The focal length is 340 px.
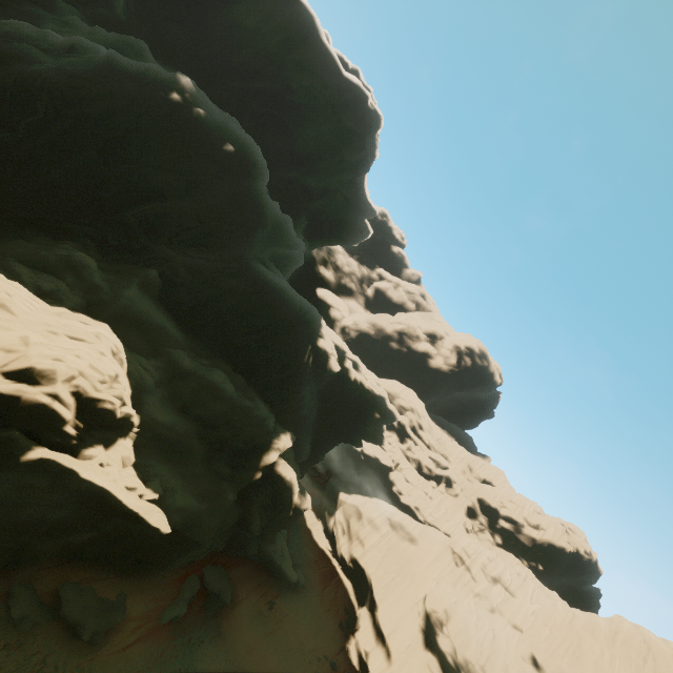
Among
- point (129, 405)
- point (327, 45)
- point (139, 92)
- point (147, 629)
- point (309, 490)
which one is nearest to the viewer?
point (129, 405)

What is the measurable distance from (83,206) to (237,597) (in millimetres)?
32038

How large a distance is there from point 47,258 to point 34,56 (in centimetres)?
1248

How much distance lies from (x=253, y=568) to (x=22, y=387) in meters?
26.0

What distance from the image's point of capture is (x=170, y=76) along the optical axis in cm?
2303

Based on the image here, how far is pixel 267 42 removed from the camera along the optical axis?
37.2m

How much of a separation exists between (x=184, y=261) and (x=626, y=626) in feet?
182

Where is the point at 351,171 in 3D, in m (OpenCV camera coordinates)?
(2.33, -25.14, 51.41)

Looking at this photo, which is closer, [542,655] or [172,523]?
[172,523]

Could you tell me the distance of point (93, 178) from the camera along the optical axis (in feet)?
75.7

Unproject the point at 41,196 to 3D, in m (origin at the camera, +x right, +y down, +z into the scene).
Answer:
(-19.30, -9.18, 22.02)

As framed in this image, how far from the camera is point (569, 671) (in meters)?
28.3

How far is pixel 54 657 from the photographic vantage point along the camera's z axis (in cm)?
1543

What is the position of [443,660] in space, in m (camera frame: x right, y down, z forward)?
(9.24, 28.08, 29.12)

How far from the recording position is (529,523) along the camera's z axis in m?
52.2

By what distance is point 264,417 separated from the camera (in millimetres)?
26953

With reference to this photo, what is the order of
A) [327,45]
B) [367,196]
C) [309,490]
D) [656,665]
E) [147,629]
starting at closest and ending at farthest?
[147,629]
[656,665]
[327,45]
[309,490]
[367,196]

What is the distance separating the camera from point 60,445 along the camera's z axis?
42.1 ft

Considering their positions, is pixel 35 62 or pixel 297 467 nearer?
pixel 35 62

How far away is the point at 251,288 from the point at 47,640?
2443 centimetres

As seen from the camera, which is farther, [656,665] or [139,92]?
[656,665]

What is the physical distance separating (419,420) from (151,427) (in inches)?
2194

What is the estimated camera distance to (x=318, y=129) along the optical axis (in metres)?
42.8
